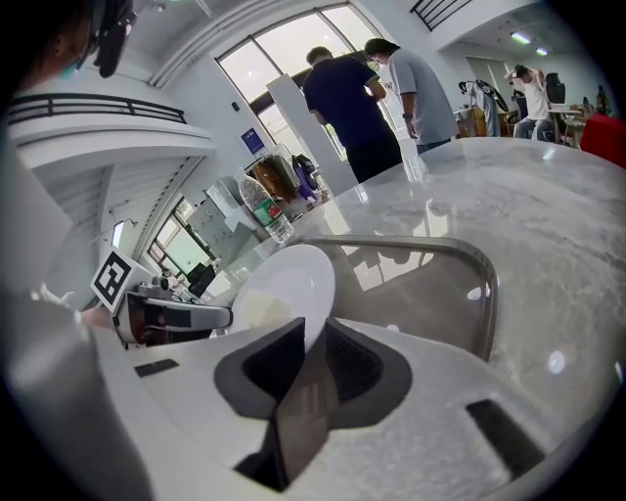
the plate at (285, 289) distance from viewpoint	16.1 cm
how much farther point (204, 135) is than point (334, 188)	51.9 cm
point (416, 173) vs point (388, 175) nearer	point (416, 173)
